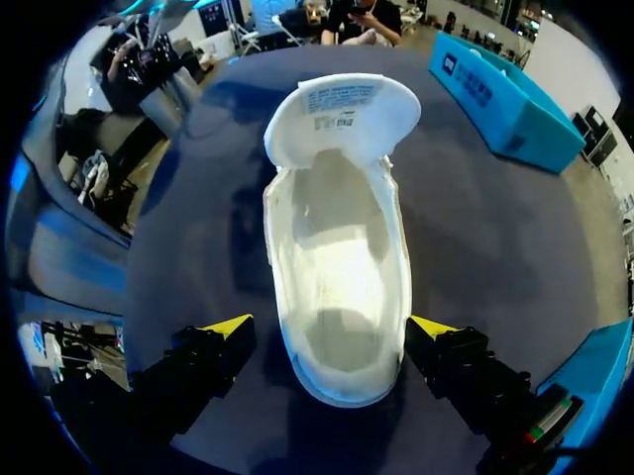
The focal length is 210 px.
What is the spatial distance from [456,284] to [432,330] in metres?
0.146

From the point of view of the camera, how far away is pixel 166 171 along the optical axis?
281 mm

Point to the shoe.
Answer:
(337,257)

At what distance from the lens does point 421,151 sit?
0.871ft

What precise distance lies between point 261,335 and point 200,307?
83mm

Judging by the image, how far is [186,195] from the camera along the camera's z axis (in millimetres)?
255

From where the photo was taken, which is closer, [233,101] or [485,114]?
[485,114]

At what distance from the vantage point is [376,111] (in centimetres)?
8.9

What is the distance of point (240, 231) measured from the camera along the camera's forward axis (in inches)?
9.04

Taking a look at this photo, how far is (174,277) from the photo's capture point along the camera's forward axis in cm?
21.2

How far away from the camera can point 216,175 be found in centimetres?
26.4

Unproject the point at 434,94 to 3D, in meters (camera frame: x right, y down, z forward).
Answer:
(0.232, -0.333, 0.335)

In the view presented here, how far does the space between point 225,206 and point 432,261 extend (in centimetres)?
26.0

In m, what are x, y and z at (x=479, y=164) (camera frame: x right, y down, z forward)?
(0.243, -0.128, 0.258)

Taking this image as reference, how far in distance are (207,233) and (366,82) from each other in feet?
0.798

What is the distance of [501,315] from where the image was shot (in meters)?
0.180

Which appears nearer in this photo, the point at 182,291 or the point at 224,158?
the point at 182,291

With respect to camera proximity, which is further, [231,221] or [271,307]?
[231,221]
